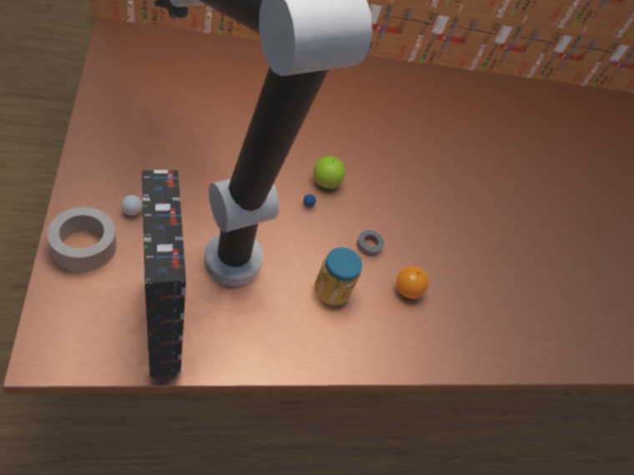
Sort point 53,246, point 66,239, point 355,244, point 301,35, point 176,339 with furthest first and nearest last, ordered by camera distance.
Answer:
1. point 355,244
2. point 66,239
3. point 53,246
4. point 176,339
5. point 301,35

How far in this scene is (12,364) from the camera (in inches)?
34.98

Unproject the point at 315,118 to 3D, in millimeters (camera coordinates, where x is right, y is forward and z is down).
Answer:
(-3, 1401, -302)

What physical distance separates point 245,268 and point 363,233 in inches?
10.99

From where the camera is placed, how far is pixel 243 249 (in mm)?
1005

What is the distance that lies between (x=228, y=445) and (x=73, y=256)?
788 mm

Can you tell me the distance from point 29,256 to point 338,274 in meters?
1.176

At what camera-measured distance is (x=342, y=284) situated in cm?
101.8

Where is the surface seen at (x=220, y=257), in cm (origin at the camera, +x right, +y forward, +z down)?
(-18.2, 104.0, 3.7)

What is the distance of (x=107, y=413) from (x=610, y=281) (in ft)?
4.348

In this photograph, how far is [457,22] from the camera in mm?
1553

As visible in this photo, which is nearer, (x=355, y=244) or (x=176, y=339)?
(x=176, y=339)

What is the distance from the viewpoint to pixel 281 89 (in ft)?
2.113

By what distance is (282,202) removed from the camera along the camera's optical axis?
47.70 inches

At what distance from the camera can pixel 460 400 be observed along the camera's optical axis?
1750 millimetres

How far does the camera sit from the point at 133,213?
1088 millimetres

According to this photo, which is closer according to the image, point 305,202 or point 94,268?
point 94,268
